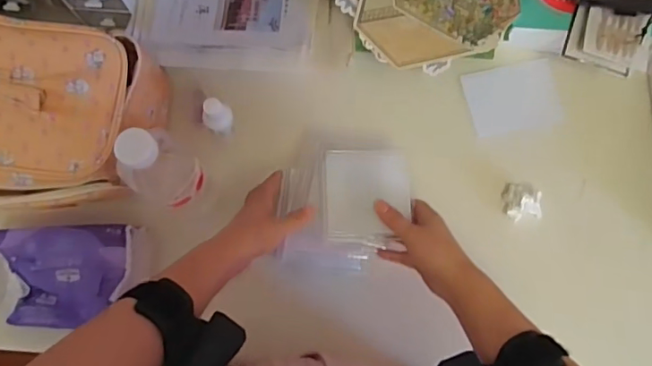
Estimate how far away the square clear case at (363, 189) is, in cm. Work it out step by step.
Opposite edges: (370, 150), (370, 246)
True span ~ 10.4 cm
Apparent span = 246 - 150 = 96 px
Focal length ~ 500 px
Depth = focal length * true span / apparent span = 500 * 10.4 / 96 = 54.2 cm
